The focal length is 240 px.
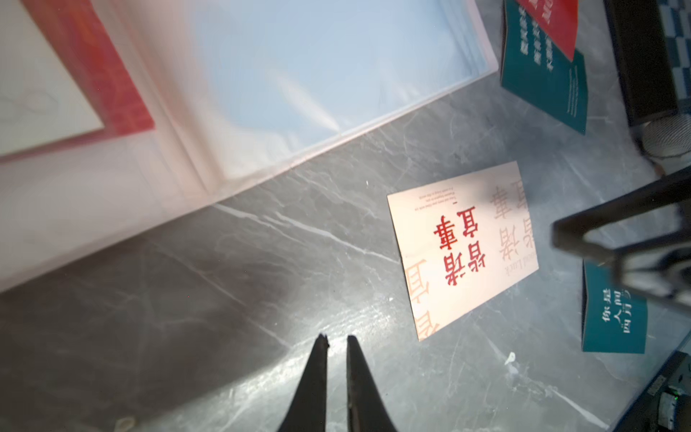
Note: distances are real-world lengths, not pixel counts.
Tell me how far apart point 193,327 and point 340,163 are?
0.350 ft

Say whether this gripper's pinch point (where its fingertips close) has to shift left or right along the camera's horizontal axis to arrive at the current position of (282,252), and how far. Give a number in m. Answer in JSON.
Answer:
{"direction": "left", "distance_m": 0.029}

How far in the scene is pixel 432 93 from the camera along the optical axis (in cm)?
17.6

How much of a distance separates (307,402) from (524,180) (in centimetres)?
24.2

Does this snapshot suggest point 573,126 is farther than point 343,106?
Yes

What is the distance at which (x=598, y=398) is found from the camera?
0.240 m

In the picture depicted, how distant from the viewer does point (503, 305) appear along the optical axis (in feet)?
0.633

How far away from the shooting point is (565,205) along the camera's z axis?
240 millimetres

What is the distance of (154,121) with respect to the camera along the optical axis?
96 millimetres

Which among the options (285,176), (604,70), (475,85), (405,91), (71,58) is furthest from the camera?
(604,70)

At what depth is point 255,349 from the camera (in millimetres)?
118

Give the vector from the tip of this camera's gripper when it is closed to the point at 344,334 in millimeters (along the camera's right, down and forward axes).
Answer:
(4, 15, 42)

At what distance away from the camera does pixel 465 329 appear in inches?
6.90

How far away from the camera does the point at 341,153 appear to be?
14.4 cm

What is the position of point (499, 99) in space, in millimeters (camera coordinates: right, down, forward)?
(140, -91, 209)

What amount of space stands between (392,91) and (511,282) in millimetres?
172

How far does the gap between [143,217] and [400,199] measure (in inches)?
5.38

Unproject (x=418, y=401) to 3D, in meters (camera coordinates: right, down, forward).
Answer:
(0.051, 0.113, 0.154)

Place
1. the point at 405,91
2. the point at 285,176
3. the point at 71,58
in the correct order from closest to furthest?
1. the point at 71,58
2. the point at 285,176
3. the point at 405,91

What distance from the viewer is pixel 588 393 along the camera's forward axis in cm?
23.4

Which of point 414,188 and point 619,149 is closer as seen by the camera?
point 414,188

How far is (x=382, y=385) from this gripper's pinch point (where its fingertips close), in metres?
0.073

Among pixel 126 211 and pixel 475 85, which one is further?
pixel 475 85

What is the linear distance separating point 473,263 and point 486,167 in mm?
74

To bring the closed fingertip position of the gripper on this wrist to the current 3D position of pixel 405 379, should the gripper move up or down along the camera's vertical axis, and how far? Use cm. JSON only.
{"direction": "down", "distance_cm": 4.8}

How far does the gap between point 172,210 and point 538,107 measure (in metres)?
0.308

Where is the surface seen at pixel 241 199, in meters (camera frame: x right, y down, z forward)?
(-0.048, -0.006, 0.121)
